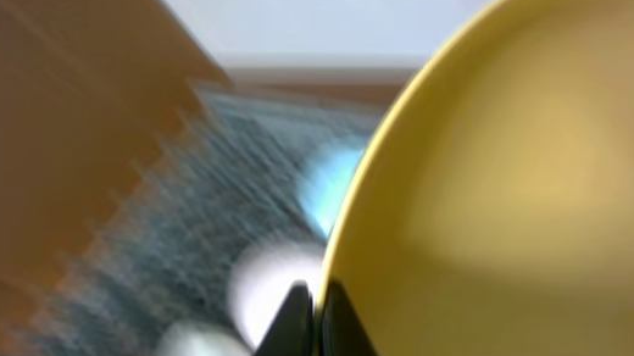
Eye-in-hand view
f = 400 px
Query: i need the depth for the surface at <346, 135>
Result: Around 48.7cm.
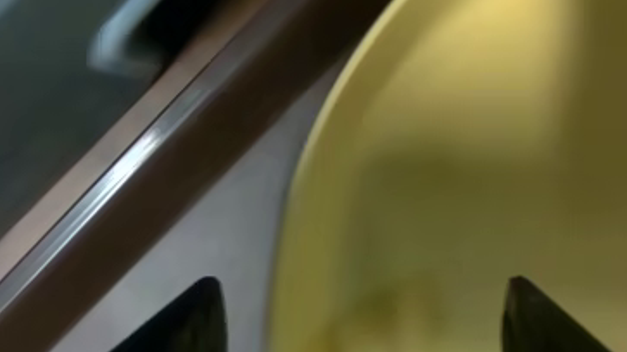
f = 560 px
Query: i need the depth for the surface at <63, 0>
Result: Around 11.4cm.
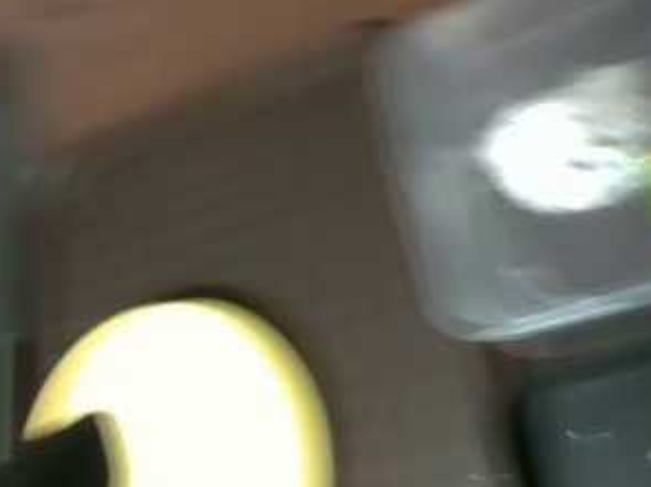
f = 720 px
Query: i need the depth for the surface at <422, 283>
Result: Around 37.2cm.
